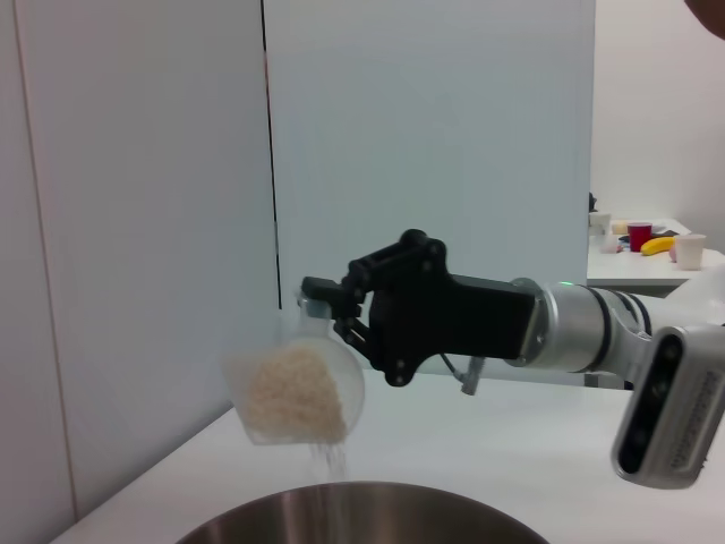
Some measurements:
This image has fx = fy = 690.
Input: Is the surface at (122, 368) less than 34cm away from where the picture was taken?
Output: nope
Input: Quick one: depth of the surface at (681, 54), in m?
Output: ~2.428m
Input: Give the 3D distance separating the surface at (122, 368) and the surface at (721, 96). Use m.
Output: ~2.410m
